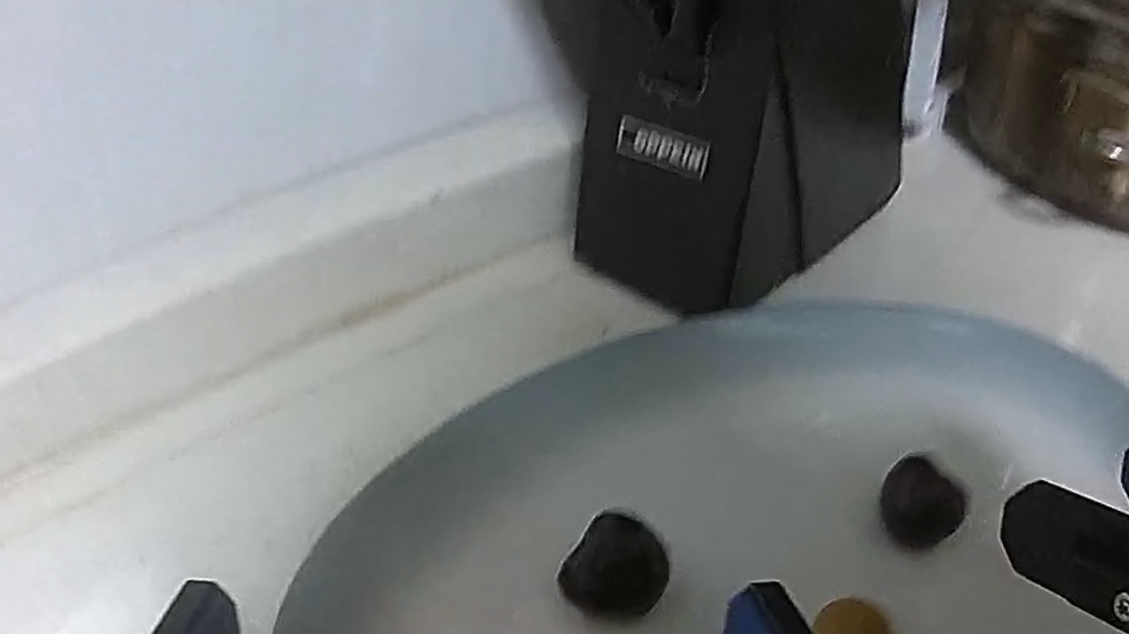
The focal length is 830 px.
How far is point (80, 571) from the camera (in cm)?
25.3
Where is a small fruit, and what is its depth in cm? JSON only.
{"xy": [613, 573], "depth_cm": 21.1}
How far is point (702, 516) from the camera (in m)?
0.246
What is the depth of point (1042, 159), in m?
0.379
